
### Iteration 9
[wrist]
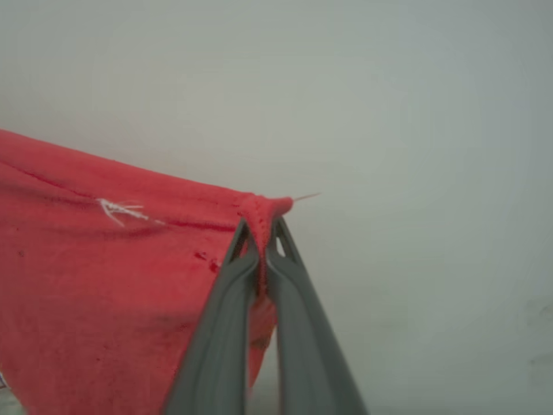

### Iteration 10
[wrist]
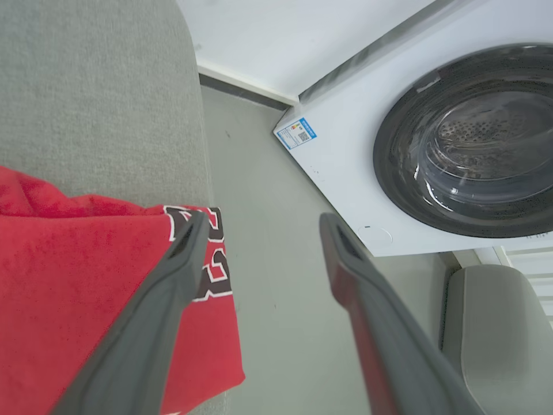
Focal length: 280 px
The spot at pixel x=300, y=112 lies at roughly 77.8 centimeters from the camera.
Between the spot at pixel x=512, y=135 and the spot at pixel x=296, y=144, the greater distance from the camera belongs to the spot at pixel x=296, y=144.
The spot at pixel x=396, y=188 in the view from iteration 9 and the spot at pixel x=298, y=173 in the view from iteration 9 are 9.9 centimeters apart.
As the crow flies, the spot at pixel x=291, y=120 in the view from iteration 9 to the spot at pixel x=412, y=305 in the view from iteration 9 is 26.1 centimeters.
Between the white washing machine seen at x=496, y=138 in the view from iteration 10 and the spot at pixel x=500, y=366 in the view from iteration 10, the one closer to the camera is the white washing machine seen at x=496, y=138 in the view from iteration 10.
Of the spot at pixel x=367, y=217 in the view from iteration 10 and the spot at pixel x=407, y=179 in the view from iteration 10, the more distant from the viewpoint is the spot at pixel x=367, y=217 in the view from iteration 10.
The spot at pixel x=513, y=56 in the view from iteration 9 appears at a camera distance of 23.8 centimeters.
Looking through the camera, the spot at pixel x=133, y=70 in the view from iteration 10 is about 23.1 centimeters away.
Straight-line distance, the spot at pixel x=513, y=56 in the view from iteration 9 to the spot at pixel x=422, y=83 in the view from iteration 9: 7.6 centimeters.
